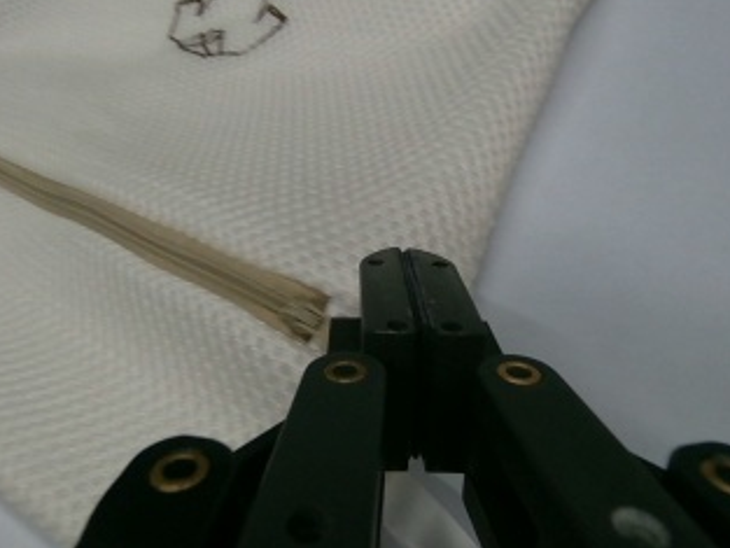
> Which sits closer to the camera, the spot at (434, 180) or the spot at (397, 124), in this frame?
The spot at (434, 180) and the spot at (397, 124) differ in depth, and the closer of them is the spot at (434, 180).
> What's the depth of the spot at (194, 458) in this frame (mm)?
The spot at (194, 458) is at a depth of 61 millimeters.
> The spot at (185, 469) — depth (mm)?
The spot at (185, 469) is at a depth of 62 millimeters.
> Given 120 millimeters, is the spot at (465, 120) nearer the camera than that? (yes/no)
no
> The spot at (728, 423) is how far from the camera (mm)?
From where the picture was taken, the spot at (728, 423) is about 110 millimeters away.
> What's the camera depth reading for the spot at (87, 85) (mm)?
The range from the camera to the spot at (87, 85) is 226 millimeters.
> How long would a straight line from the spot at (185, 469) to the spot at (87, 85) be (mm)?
The spot at (185, 469) and the spot at (87, 85) are 223 millimeters apart.
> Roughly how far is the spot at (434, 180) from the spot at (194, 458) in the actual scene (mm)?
Going straight from the spot at (434, 180) to the spot at (194, 458) covers 98 millimeters.
